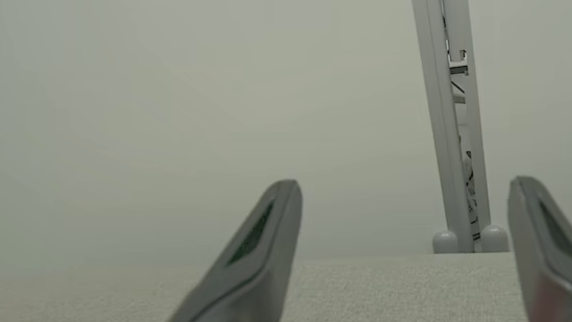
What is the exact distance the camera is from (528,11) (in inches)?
22.86

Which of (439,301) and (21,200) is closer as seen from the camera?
(439,301)

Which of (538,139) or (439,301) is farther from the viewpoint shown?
(538,139)

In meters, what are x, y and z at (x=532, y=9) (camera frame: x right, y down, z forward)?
(0.302, -0.186, 0.578)

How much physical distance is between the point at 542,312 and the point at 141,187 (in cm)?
85.3

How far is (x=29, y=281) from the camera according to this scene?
0.654 metres

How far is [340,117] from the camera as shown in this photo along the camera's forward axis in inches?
28.53

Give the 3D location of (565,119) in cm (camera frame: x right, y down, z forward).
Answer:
(36.3, -5.1, 61.6)

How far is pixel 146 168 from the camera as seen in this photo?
2.857 ft

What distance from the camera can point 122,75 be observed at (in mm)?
818

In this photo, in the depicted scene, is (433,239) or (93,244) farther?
(93,244)

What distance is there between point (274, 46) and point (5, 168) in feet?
1.765

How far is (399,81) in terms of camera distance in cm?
67.6

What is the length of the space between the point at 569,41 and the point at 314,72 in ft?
1.122

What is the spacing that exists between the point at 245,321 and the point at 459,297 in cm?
34.2

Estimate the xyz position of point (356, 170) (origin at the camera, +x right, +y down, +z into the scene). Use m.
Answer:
(0.102, 0.014, 0.748)

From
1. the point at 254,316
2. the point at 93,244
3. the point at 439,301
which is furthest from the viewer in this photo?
the point at 93,244

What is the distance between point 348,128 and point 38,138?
51.8 cm

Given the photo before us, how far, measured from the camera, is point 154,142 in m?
0.846

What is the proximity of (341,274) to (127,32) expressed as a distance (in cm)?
50.6

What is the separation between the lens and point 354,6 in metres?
0.657

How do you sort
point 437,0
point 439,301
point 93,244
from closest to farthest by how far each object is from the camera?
1. point 439,301
2. point 437,0
3. point 93,244

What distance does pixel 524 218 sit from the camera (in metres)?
0.088
